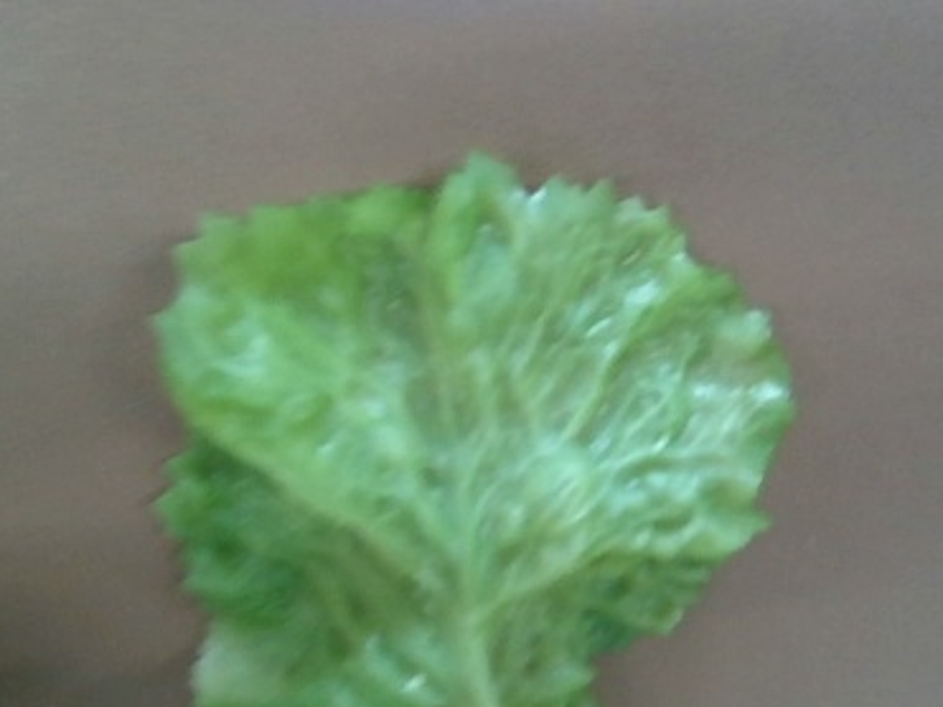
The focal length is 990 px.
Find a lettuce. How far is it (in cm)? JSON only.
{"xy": [484, 418], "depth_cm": 17.1}
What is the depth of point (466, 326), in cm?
16.6
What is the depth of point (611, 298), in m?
0.174
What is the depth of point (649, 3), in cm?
16.7
